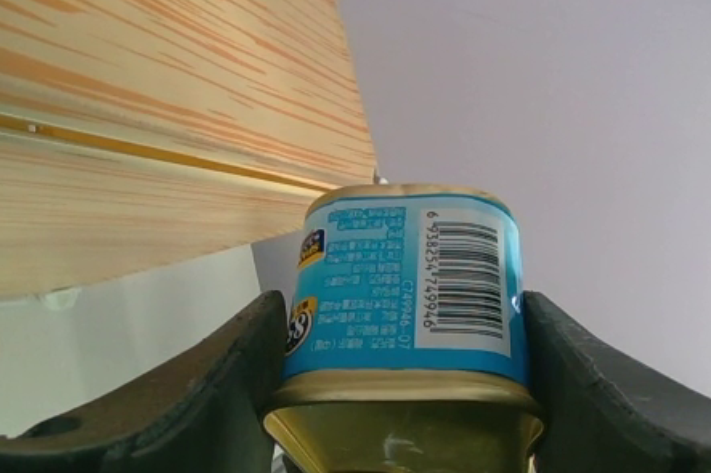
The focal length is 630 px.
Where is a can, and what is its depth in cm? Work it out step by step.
Location: (405, 409)
Opposite edges: (288, 353), (527, 353)
Apparent size = 527 − 288 = 239 px
Physical size ≈ 4.5 cm
Distance from the camera = focal length × physical size / apparent size = 630 × 4.5 / 239 = 11.9 cm
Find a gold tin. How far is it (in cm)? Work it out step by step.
Location: (402, 444)
Opposite edges: (277, 442), (531, 447)
Apparent size = √((531 − 277)² + (447 − 442)²) = 254 px
Physical size ≈ 5.0 cm
Distance from the camera = focal length × physical size / apparent size = 630 × 5.0 / 254 = 12.4 cm
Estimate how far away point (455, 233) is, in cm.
12.8
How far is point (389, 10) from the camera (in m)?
0.86
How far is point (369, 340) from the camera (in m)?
0.11
